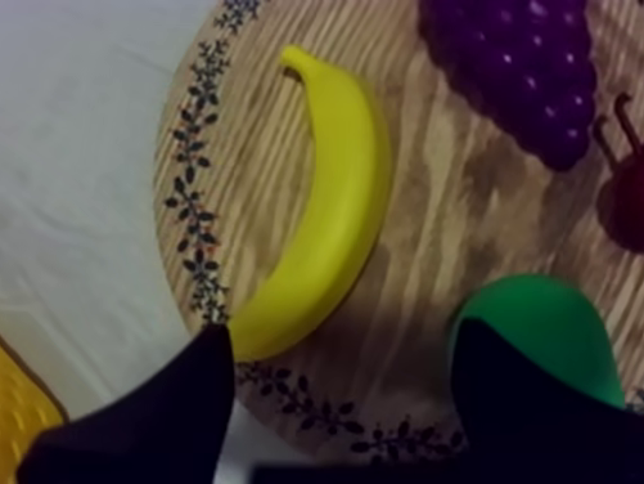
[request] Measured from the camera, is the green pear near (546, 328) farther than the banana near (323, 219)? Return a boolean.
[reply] false
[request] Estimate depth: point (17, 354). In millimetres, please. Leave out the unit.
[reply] 309
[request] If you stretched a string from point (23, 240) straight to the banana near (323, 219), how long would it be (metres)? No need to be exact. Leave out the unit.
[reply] 0.23
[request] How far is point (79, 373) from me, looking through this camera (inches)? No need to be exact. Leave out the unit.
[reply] 11
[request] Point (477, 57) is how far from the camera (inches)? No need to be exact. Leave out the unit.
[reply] 8
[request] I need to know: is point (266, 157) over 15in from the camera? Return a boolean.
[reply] false
